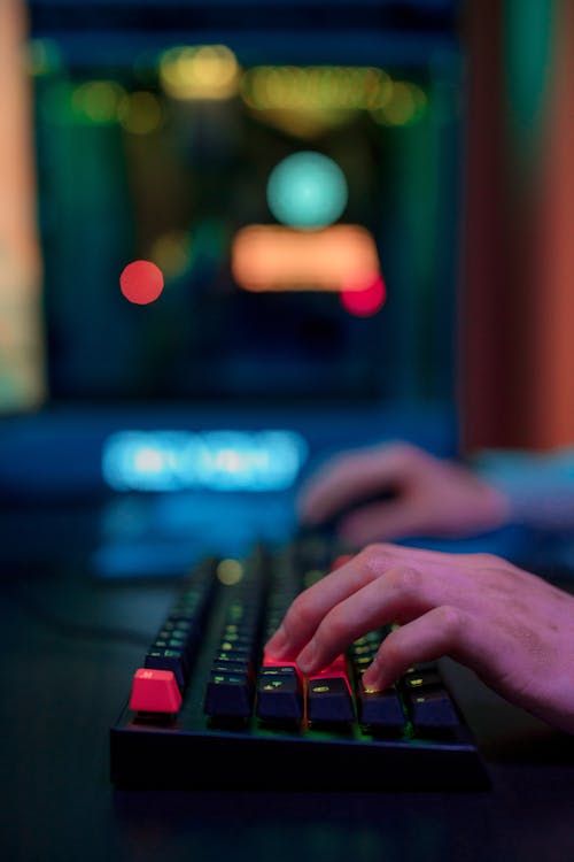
1. the red keycap seen at (x=155, y=691), width
Tell me briefly.
I'd say 0.018 m.
2. If I'm looking through this camera, how far away is the red keycap seen at (x=155, y=691)? Tell me briefly.
Estimated at 0.529 m.
3. How far is the mechanical keyboard seen at (x=272, y=702) located from the red keycap seen at (x=155, y=691)? Tell me briefly.
I'd say 0.044 m.
